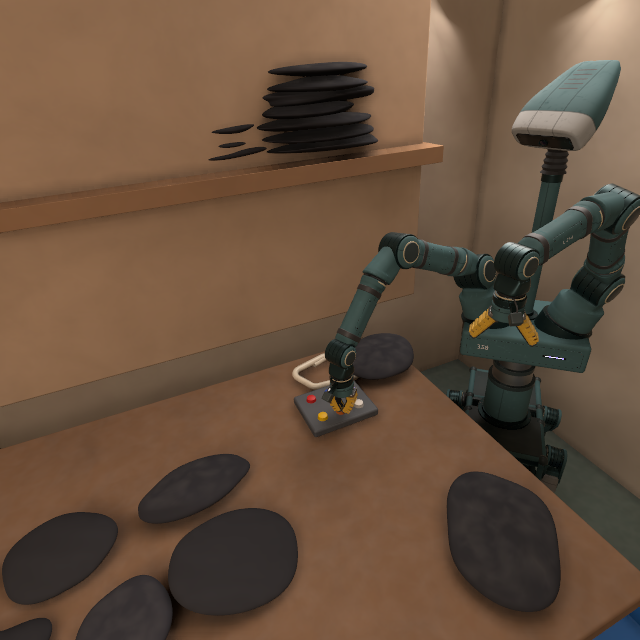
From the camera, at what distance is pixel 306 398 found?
139.0 centimetres

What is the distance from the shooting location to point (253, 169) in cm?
143.2

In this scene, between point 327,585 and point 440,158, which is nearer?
point 327,585

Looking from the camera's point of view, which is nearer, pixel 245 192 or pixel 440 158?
pixel 245 192

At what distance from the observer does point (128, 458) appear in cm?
124.9

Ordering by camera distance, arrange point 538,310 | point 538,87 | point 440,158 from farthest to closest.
point 538,87 > point 440,158 > point 538,310

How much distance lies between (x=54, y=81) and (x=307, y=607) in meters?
1.438

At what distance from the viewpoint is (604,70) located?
1.123 m

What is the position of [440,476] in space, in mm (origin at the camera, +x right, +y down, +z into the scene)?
(318, 413, 1132)

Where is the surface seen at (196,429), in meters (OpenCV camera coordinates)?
(-0.385, 0.341, 1.336)

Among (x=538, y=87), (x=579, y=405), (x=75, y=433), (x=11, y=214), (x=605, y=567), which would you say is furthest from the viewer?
(x=579, y=405)

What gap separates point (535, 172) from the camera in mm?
1956

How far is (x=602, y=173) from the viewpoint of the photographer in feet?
5.516

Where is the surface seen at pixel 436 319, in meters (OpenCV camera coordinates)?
(0.708, -0.003, 2.603)

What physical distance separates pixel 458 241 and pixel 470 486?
1.646 m

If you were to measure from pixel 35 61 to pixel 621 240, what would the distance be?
1.585 metres

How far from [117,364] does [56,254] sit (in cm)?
44.8

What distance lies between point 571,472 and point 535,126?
163.9 cm

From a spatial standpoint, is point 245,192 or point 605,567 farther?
point 245,192

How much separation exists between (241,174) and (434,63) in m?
1.125

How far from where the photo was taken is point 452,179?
86.41 inches

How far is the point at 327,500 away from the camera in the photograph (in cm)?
108.9

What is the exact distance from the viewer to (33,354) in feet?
4.743
